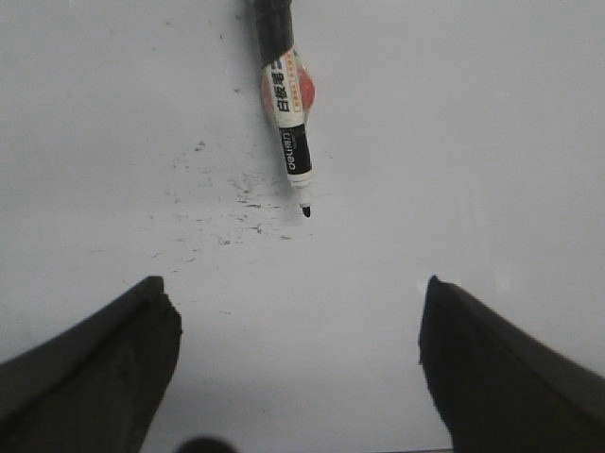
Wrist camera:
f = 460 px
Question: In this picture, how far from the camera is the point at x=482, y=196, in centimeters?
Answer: roughly 29.9 cm

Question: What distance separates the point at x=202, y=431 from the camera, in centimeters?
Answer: roughly 38.0 cm

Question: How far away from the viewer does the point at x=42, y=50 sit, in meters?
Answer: roughly 0.253 m

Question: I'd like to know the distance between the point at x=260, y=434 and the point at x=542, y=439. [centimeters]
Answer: roughly 35.8 cm

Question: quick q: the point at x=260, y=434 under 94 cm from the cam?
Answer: yes

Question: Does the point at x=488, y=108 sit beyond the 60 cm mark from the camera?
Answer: no

